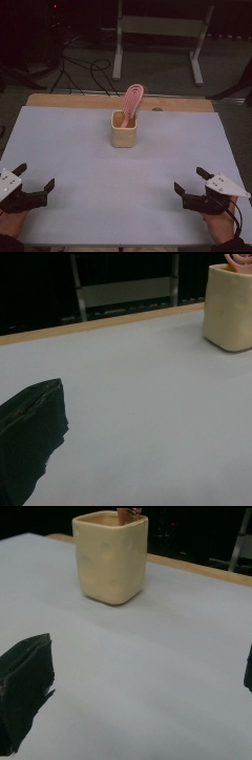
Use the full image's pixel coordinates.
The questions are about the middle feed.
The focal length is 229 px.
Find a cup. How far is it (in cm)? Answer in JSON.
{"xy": [243, 304], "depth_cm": 29.6}
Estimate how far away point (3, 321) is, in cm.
162.8
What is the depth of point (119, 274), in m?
1.78
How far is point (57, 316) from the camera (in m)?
1.60
